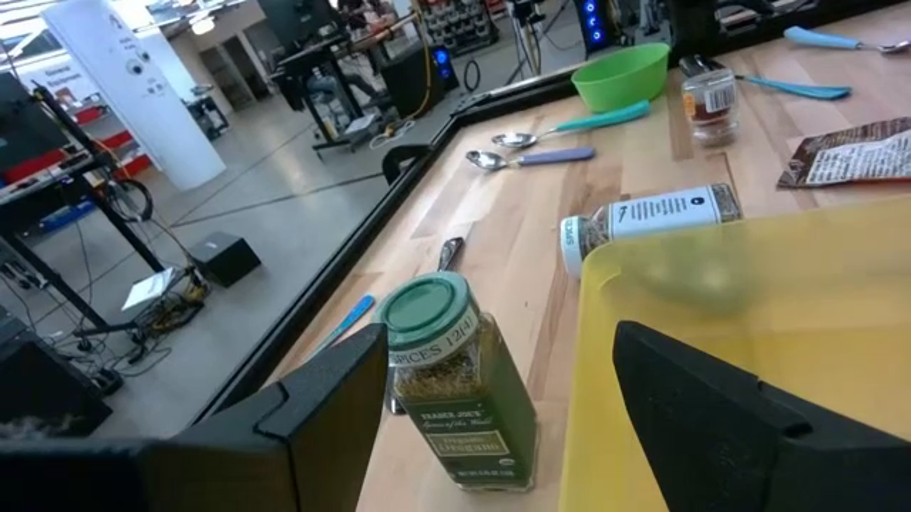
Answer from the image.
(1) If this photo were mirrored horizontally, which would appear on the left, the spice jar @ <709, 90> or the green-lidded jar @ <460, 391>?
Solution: the spice jar
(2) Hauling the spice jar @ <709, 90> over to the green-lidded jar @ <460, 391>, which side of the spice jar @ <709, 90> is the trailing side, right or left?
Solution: right
